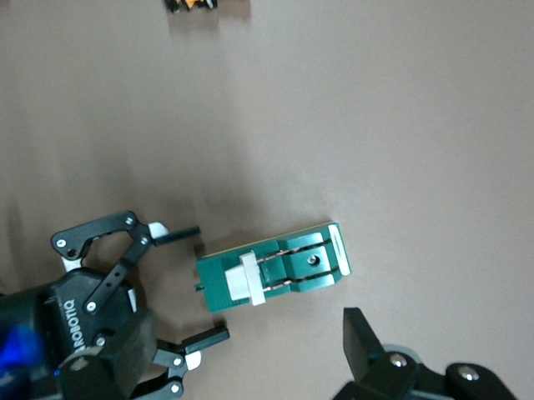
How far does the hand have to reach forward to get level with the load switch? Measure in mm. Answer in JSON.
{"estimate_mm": 90}
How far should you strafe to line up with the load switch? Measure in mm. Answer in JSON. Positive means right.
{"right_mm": 14}
